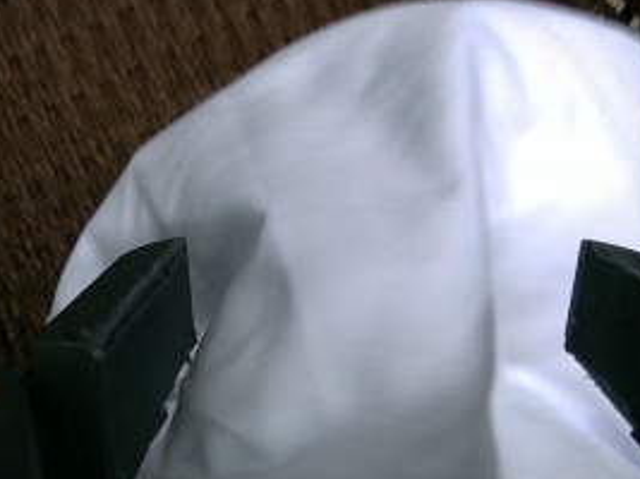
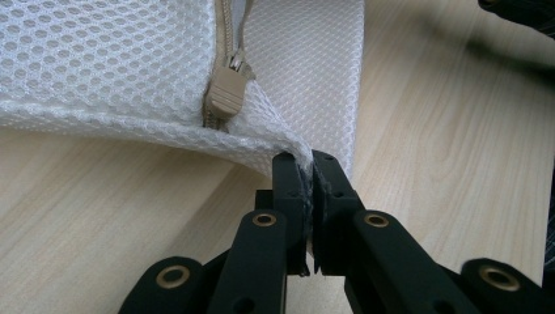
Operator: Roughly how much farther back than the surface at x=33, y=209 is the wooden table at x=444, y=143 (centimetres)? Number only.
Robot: 6
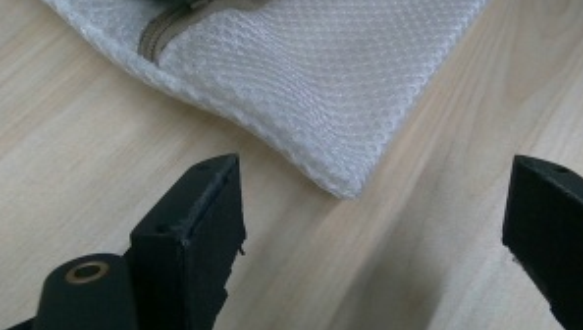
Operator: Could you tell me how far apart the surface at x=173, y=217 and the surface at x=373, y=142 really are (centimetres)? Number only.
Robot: 8
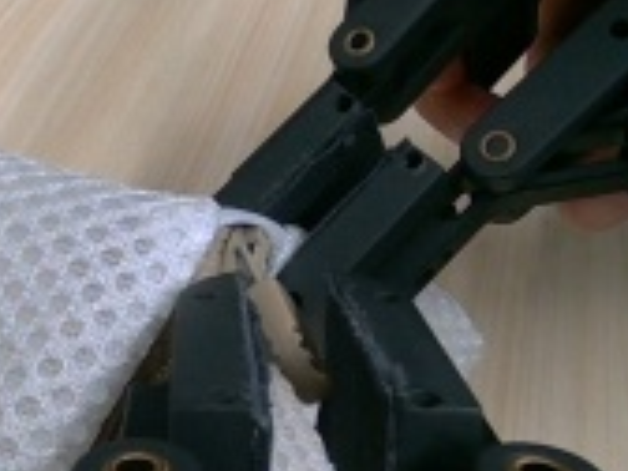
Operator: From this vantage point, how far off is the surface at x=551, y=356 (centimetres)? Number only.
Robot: 23
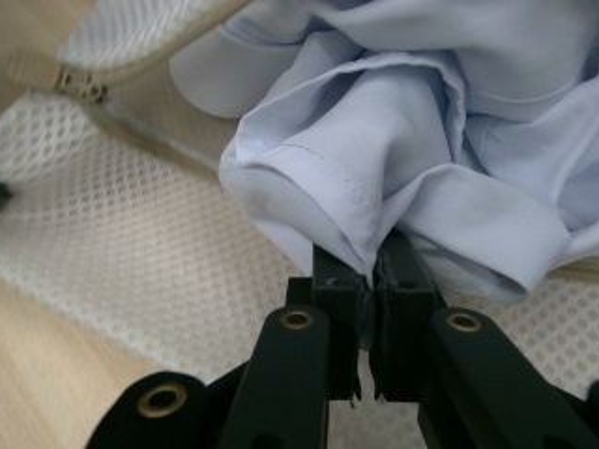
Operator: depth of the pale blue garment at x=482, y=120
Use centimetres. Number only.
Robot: 10
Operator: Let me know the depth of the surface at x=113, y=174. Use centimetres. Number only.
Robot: 15
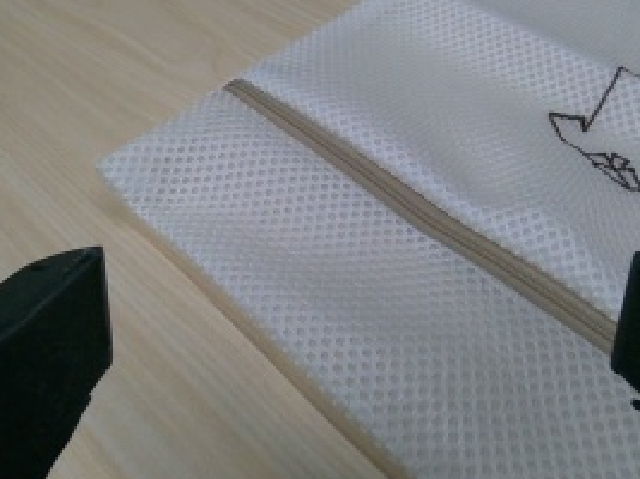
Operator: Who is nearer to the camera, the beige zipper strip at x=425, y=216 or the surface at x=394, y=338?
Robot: surface at x=394, y=338
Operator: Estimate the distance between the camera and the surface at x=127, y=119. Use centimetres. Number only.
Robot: 22
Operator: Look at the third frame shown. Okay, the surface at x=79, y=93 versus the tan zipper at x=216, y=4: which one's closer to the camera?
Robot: tan zipper at x=216, y=4
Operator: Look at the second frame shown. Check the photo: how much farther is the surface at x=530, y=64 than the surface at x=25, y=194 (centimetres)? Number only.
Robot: 11
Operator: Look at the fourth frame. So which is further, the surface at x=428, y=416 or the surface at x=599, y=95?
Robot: surface at x=599, y=95
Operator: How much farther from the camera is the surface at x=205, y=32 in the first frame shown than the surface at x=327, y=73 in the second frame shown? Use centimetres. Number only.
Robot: 5
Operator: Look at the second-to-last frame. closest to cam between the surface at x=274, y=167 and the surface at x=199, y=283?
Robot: surface at x=274, y=167
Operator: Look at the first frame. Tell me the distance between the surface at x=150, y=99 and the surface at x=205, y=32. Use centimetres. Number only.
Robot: 4
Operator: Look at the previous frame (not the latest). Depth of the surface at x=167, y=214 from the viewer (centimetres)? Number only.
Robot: 14
